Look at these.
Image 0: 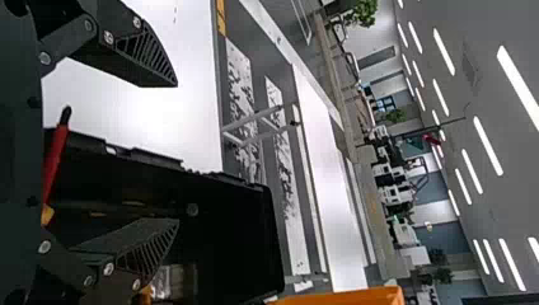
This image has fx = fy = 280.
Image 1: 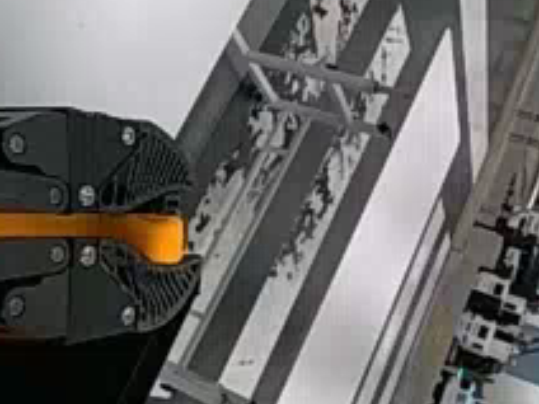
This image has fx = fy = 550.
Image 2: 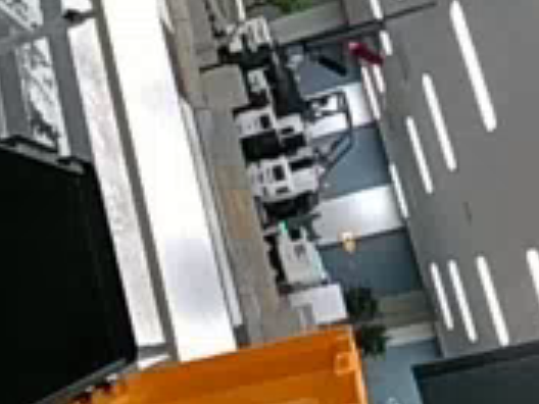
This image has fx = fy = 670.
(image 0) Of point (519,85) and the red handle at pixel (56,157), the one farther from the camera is point (519,85).
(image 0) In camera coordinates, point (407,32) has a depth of 8.19 m.
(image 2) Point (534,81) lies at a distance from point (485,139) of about 1.66 m.
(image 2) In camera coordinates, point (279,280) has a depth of 9.59 m.
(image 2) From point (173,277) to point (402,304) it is 12.08 m.
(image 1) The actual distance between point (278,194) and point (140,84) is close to 1.87 m.
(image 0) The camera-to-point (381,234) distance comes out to 6.44 m.
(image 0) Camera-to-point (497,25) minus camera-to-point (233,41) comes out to 1.06 m.
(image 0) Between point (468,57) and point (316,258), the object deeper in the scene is point (468,57).
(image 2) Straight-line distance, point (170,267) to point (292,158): 9.00 m.
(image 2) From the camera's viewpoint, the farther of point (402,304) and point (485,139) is point (402,304).
